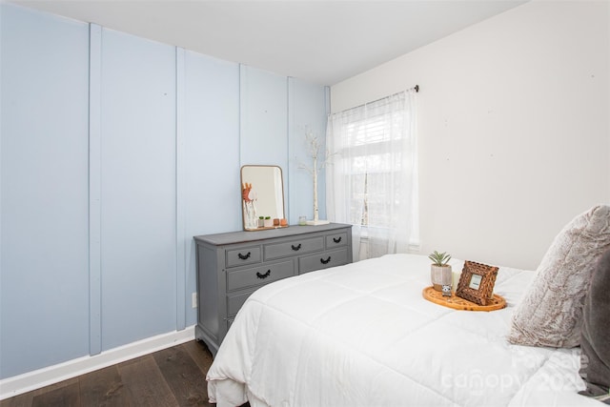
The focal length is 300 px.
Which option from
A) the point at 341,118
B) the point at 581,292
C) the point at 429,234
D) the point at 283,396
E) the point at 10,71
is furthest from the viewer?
the point at 341,118

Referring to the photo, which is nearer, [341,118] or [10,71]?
[10,71]

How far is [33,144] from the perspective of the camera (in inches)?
78.9

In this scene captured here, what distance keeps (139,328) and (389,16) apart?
3.04 m

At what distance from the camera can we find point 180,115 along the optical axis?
8.42 feet

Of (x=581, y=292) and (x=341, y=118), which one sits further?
(x=341, y=118)

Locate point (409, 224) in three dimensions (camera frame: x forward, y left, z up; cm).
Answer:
(277, -96, -19)

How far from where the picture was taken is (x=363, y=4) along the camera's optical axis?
80.5 inches

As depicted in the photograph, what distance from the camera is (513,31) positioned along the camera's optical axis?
2113mm

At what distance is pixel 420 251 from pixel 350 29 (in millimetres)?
1958

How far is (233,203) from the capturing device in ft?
9.46

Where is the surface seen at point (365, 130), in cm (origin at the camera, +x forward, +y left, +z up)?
(317, -64, 77)

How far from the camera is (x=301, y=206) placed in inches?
134

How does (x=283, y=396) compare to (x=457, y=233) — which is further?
(x=457, y=233)

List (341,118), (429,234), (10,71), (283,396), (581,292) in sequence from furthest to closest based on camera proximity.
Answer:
1. (341,118)
2. (429,234)
3. (10,71)
4. (283,396)
5. (581,292)

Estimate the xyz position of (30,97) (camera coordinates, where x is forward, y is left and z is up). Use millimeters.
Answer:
(1994, 1818, 700)

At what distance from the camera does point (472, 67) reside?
2.35m

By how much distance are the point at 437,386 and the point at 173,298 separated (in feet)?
7.52

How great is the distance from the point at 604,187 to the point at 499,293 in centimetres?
102

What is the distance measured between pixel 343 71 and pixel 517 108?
66.2 inches

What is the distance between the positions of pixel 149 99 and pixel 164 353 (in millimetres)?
2028

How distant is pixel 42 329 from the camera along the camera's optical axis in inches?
80.3

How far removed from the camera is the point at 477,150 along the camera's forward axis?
2.33 meters
